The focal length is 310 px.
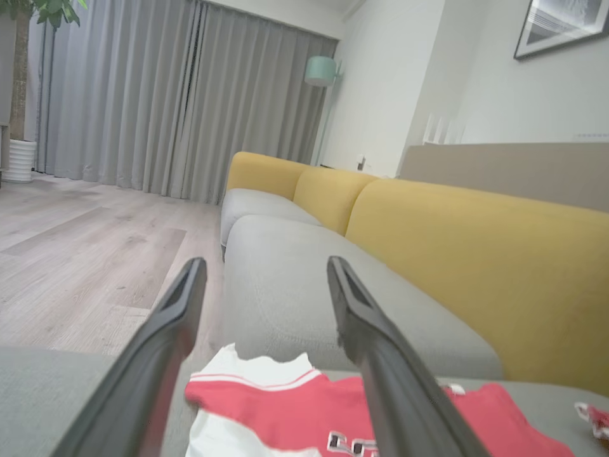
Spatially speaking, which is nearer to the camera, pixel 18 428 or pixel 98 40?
pixel 18 428

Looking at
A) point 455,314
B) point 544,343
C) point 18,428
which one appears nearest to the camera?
point 18,428

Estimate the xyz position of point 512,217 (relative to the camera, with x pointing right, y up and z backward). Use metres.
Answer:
(0.526, 0.027, -0.851)

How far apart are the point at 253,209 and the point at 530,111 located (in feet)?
4.56

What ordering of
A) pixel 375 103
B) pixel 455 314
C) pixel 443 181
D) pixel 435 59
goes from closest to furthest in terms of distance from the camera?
pixel 455 314, pixel 443 181, pixel 435 59, pixel 375 103

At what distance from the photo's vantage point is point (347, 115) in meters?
2.90

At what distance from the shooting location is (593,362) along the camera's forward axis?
673 mm

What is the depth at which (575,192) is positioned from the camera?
1.00 m

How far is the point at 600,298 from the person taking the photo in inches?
25.63

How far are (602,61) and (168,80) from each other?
337.1 cm

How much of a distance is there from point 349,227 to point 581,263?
3.500 ft

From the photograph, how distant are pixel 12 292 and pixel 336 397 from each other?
3.971ft

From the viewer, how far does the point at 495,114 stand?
170.9 centimetres

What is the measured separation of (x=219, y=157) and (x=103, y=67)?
1492 mm

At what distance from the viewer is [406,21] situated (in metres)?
2.20

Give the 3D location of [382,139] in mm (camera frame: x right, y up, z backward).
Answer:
(520, 597, -2203)

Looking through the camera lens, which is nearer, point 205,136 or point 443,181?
point 443,181

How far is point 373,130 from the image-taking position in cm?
236.1

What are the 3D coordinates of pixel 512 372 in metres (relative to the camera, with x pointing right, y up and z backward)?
(0.463, -0.321, -0.723)

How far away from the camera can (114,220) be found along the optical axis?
6.706ft

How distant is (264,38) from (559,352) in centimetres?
368.8

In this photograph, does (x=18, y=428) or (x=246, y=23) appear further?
(x=246, y=23)

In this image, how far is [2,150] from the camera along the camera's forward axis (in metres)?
2.02
